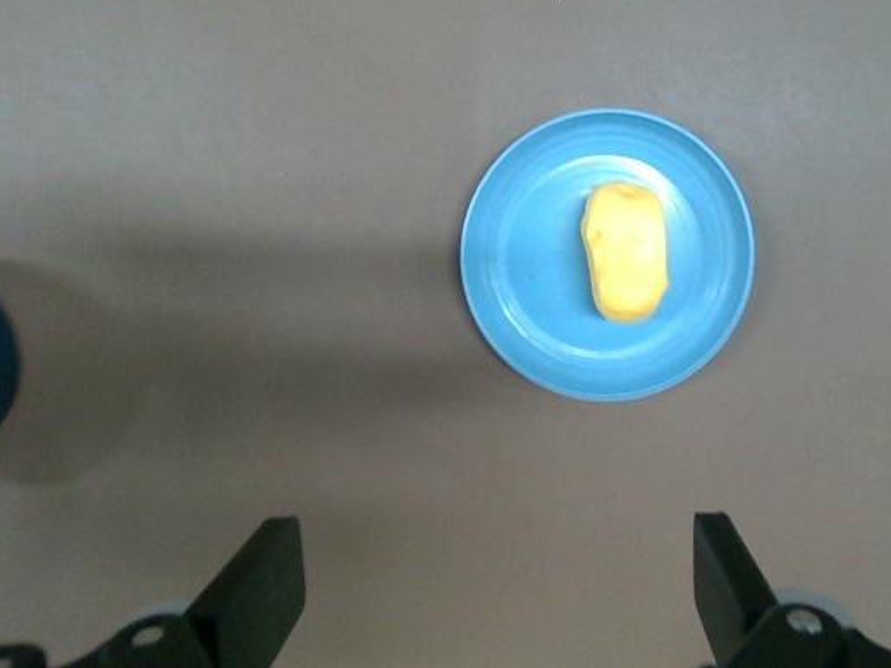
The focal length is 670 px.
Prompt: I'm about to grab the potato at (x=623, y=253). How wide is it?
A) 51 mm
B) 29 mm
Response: A

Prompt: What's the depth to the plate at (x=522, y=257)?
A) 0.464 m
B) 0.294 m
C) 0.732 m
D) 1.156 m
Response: A

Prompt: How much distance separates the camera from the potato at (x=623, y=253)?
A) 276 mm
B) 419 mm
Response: B

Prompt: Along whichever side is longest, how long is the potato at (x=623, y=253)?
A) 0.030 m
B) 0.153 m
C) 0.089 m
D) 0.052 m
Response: C

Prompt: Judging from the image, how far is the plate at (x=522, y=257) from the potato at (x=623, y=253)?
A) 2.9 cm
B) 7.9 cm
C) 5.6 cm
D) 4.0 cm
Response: B

